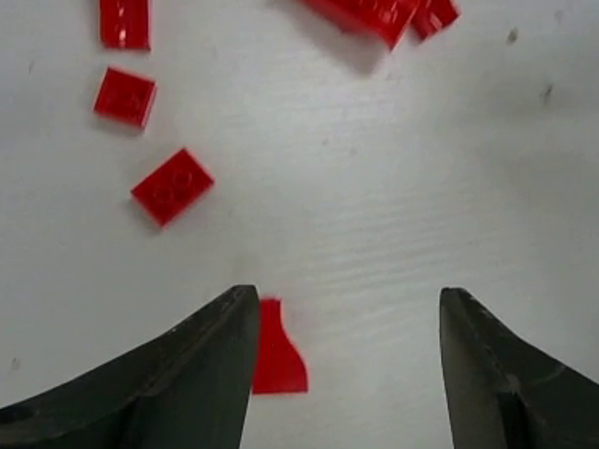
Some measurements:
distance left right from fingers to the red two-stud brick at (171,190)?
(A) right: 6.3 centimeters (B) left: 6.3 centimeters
B
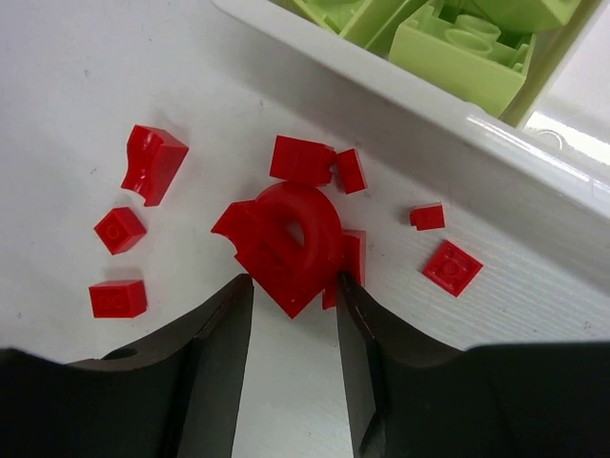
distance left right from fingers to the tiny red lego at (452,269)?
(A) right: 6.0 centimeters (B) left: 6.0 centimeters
A
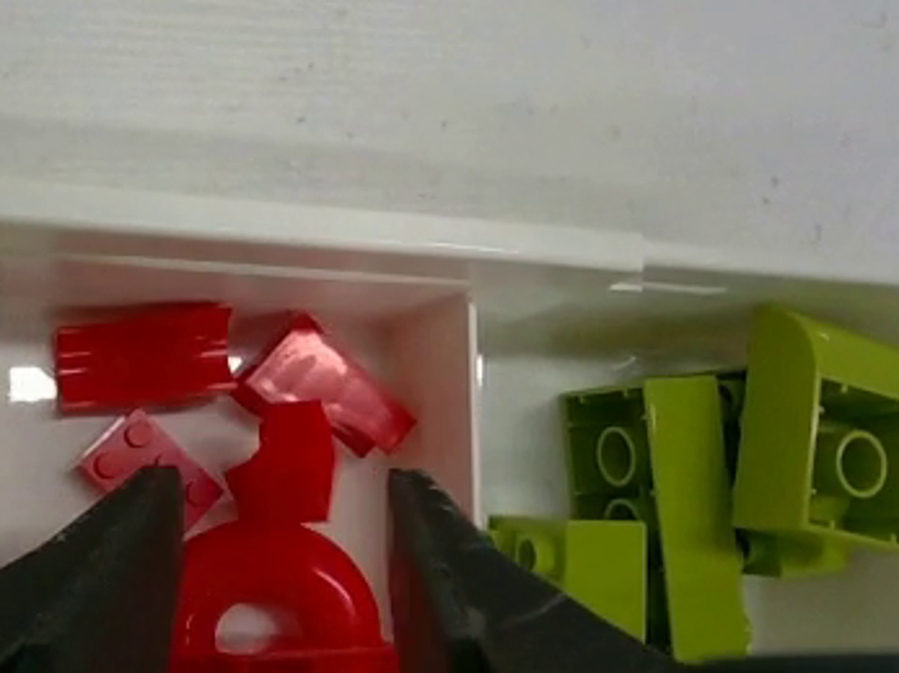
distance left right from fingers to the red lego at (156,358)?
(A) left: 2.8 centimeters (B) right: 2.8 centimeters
A
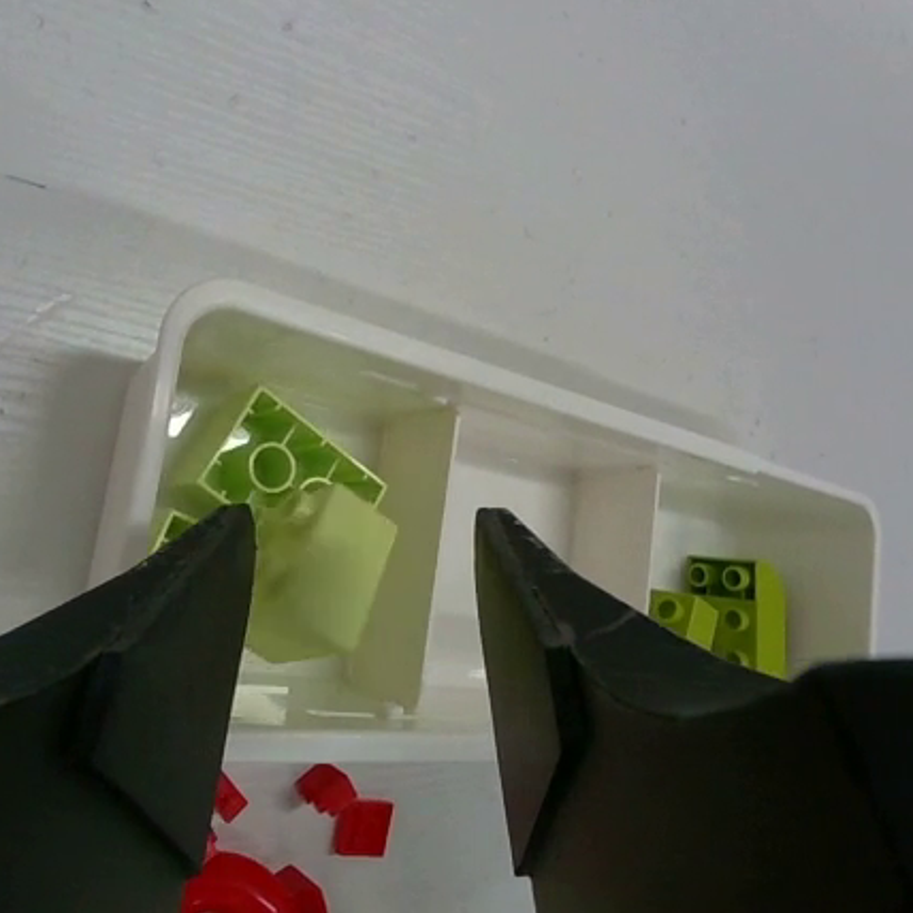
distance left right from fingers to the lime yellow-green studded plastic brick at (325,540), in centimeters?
Left: 1.4 centimeters.
